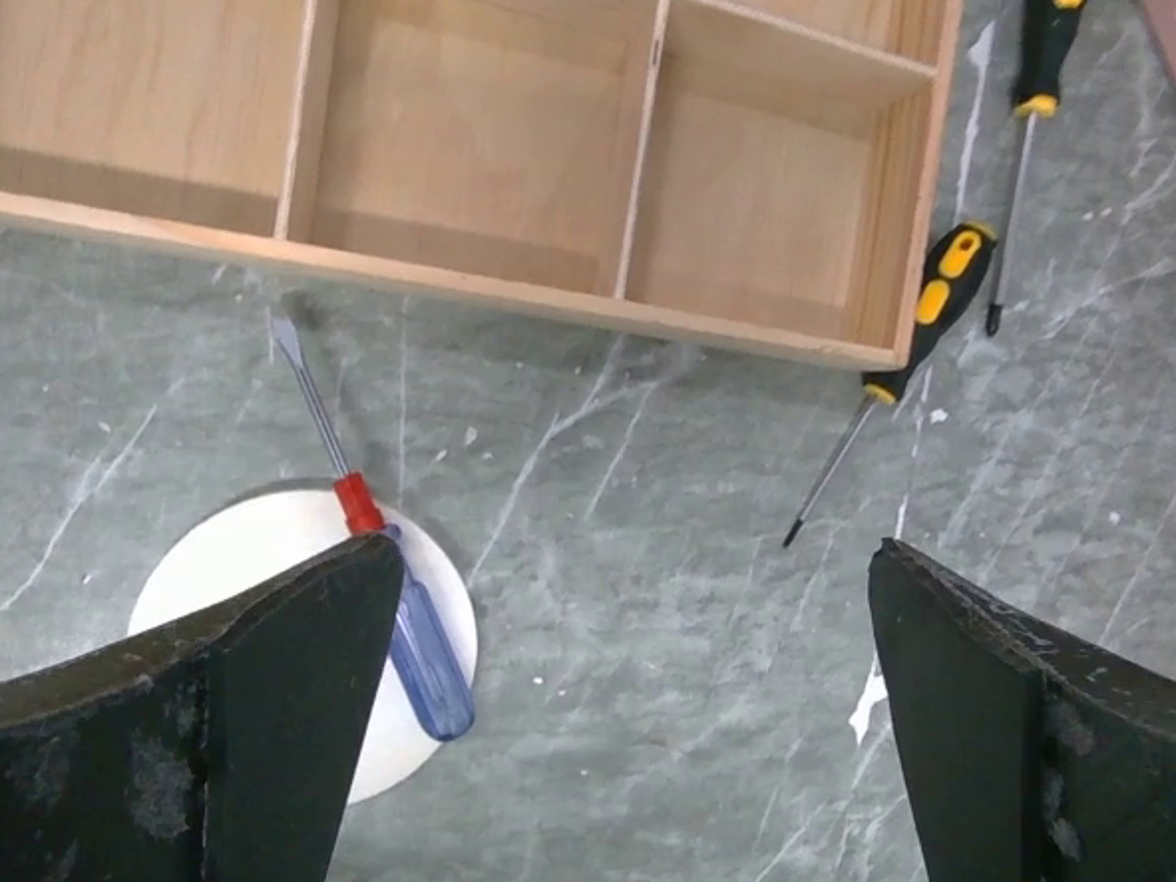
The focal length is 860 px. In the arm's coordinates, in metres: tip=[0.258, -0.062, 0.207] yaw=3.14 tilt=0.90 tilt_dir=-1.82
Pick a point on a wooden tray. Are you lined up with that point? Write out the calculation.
Wooden tray: at (621, 148)
Going straight down, the gripper lands at: (502, 483)
Offset right in the image ≈ 0.040 m
Offset up in the image ≈ 0.125 m
Image right, in the arm's axes = (cos(yaw), sin(yaw)) = (cos(3.14), sin(3.14)) = (-1.000, 0.002)
Image up, in the arm's axes = (-sin(yaw), cos(yaw)) = (-0.002, -1.000)
Move = offset right × image right + offset up × image up = 0.040 × (-1.000, 0.002) + 0.125 × (-0.002, -1.000) = (-0.040, -0.125) m
Goal = tip + move = (0.258, -0.062) + (-0.040, -0.125) = (0.218, -0.187) m
Distance to move = √((-0.040)² + (-0.125)²) = 0.131 m
Lined up (within 0.02 m)? 0.131 ≥ 0.02, so no
